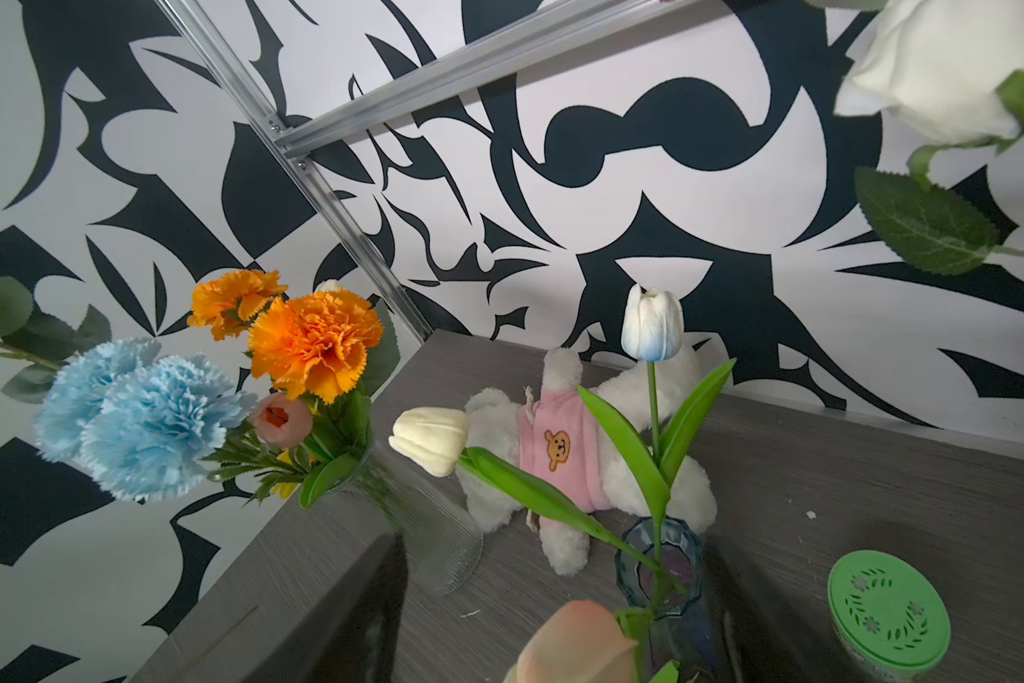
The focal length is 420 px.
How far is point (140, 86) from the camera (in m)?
0.559
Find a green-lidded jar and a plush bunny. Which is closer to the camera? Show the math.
Green-lidded jar: pixel (890, 609), depth ≈ 28.5 cm
Plush bunny: pixel (558, 450), depth ≈ 44.2 cm
Depths: 28.5 < 44.2
Closer to the camera: green-lidded jar
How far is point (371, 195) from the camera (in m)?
0.678
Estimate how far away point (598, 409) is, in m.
0.269
